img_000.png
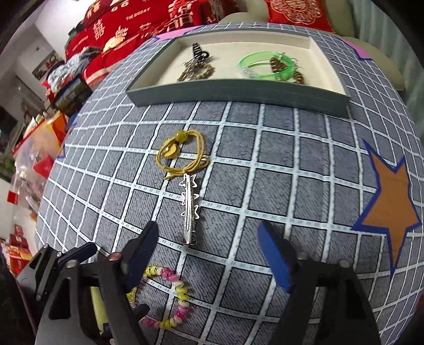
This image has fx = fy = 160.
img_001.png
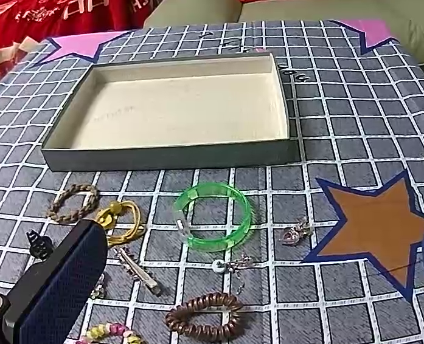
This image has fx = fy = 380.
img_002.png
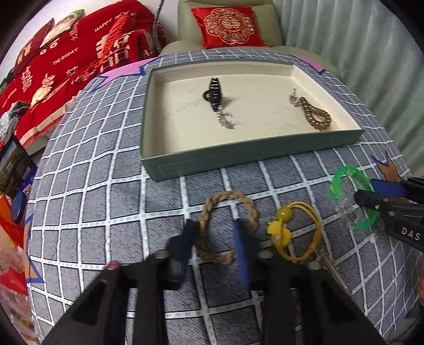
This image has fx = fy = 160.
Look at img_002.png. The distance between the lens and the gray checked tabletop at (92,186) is 5.7in.
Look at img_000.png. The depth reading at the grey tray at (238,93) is 6.3in.
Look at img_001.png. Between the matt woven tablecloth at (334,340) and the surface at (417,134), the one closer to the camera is the matt woven tablecloth at (334,340).
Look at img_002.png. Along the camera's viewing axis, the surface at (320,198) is 5.5in out.
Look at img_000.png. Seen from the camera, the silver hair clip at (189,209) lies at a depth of 5.4in.
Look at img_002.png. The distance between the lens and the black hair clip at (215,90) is 7.2in.
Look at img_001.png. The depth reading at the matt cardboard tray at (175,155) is 15.9in.
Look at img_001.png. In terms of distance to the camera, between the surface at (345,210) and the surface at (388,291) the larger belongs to the surface at (345,210).
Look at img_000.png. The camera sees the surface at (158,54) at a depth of 9.0in.
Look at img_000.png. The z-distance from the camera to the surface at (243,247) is 4.7in.
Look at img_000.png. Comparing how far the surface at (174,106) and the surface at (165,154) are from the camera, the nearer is the surface at (165,154).
